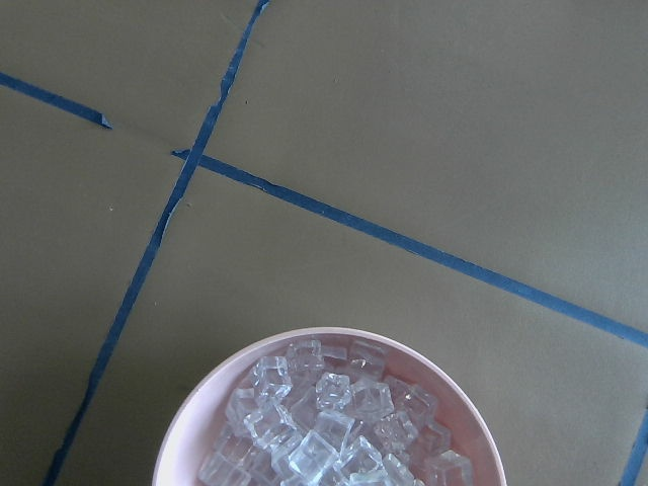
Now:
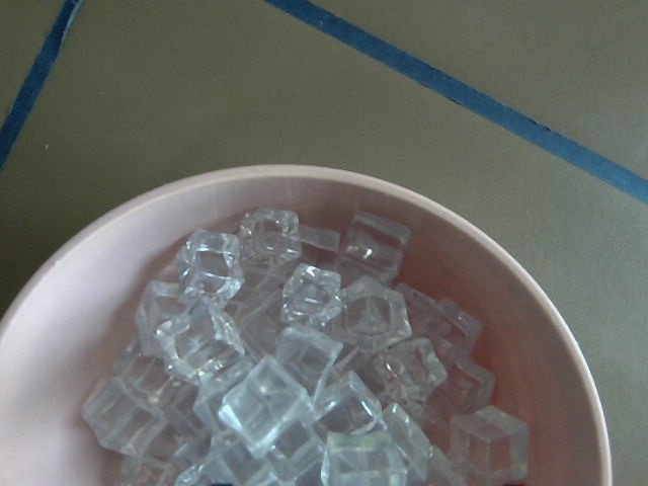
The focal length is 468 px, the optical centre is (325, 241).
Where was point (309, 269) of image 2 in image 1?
[330, 375]
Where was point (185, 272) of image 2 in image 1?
[257, 382]
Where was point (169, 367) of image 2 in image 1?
[254, 442]
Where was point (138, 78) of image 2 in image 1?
[211, 255]
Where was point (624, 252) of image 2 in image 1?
[534, 339]
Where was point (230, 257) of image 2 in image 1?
[281, 370]
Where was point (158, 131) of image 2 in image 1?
[225, 287]
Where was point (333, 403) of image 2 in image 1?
[352, 455]
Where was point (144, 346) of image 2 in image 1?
[235, 430]
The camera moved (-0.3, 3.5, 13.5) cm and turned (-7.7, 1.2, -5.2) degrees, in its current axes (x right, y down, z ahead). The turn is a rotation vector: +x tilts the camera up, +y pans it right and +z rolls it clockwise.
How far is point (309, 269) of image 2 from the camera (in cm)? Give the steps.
Same point in image 1: (330, 375)
Lens distortion: small
Without the rotation = (330, 375) rotated by (7.7, -1.2, 5.2) degrees = (311, 309)
Parallax in y = 309 - 269 = 40 px
Pixels from centre = 309 - 241 = 68 px
Depth = (focal length * move down - pixels from centre * move ahead) / parallax = (468 * 3.5 - 68 * 13.5) / 40 = (1638 - 918) / 40 = 720 / 40 = 18.0 cm
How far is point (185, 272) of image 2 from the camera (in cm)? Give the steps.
Same point in image 1: (257, 382)
Lens distortion: small
Without the rotation = (257, 382) rotated by (7.7, -1.2, 5.2) degrees = (240, 309)
Parallax in x = 240 - 185 = 55 px
Pixels from centre = 240 - 325 = -85 px
Depth = (focal length * move right - pixels from centre * move ahead) / parallax = (468 * (-0.3) - (-85) * 13.5) / 55 = (-140.4 - (-1147.5)) / 55 = 1007.1 / 55 = 18.3 cm
